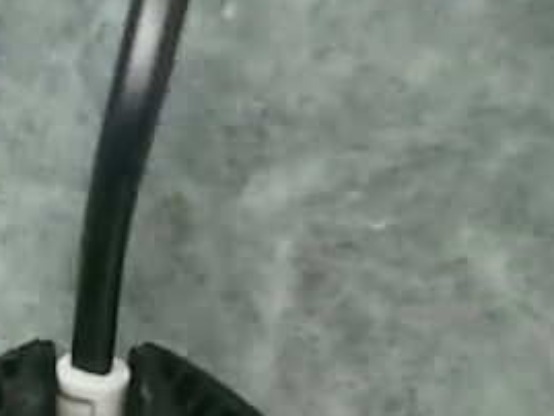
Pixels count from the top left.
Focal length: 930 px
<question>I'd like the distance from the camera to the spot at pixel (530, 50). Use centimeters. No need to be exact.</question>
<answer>Its depth is about 13cm.</answer>
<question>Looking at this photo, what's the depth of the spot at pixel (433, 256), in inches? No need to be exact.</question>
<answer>Around 6in.</answer>
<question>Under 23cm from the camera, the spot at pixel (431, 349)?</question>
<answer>yes</answer>
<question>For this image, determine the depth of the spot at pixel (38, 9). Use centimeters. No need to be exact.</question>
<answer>About 12cm.</answer>
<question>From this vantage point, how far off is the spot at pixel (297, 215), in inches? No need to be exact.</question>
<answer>I'd say 5in.</answer>
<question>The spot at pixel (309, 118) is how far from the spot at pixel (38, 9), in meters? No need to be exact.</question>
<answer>Roughly 0.04m.</answer>
